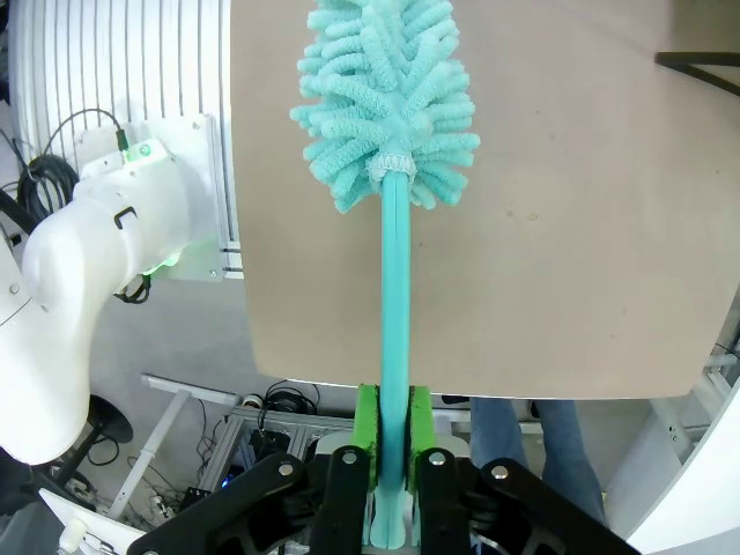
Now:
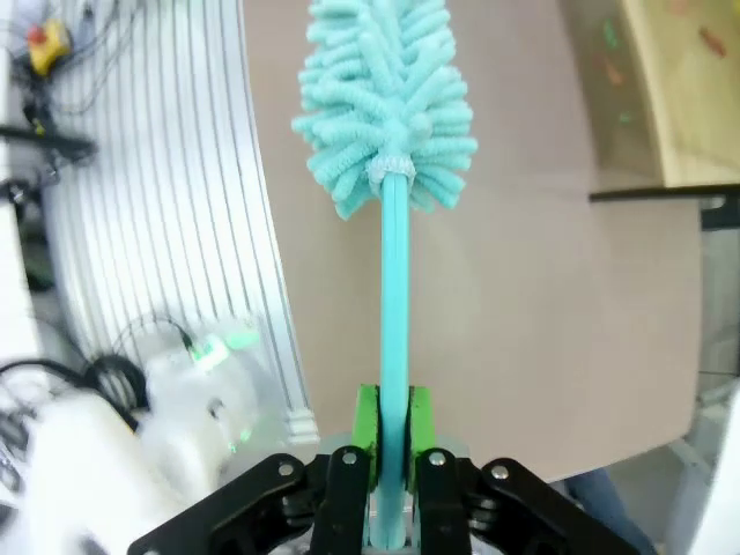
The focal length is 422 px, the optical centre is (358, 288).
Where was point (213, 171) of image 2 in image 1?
out of view
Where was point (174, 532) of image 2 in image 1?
on the gripper
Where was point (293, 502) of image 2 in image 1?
on the gripper
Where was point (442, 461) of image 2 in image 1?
on the gripper
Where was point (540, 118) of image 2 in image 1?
out of view
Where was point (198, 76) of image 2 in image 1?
out of view
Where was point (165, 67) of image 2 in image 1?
out of view
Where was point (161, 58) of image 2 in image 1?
out of view
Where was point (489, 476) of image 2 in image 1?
on the gripper
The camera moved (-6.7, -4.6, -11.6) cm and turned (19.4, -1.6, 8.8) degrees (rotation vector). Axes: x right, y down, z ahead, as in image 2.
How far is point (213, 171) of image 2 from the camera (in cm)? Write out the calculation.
Same point in image 1: out of view, so can't triangulate
Estimated depth ≈ 67.2 cm
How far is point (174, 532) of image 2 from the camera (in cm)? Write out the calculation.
Same point in image 1: it moves with the camera, so can't triangulate
Estimated depth ≈ 7.9 cm
